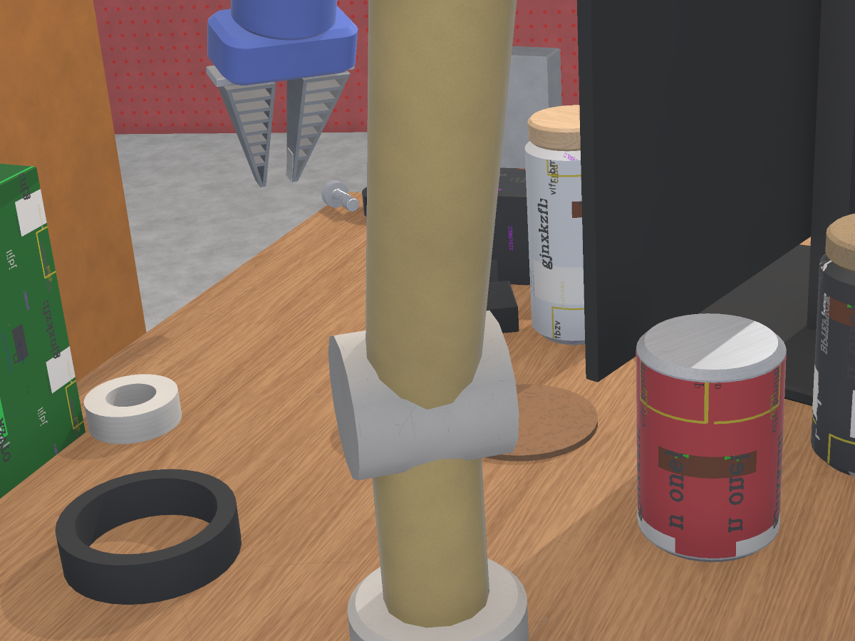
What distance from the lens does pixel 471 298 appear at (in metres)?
0.56

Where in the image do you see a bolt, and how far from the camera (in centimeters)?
(338, 196), 125.5 centimeters

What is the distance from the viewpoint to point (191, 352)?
1.02 metres

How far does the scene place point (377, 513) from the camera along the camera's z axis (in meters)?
0.64

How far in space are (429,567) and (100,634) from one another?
190mm

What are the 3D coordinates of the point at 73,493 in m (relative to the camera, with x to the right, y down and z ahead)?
(-0.207, 0.101, 0.848)

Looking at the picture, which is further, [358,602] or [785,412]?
[785,412]

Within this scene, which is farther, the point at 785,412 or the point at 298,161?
the point at 298,161

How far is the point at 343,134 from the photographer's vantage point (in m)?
4.09

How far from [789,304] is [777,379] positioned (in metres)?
0.30

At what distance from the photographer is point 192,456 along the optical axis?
2.883ft

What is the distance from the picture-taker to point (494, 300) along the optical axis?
101.2 cm

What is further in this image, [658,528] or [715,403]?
[658,528]

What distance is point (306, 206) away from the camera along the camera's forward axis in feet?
11.67

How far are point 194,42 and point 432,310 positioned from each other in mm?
3676

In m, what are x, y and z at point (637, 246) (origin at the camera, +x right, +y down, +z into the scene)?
(0.112, -0.039, 0.772)

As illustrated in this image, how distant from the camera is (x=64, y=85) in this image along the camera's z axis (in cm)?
230.7

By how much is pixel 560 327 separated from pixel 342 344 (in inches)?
15.48
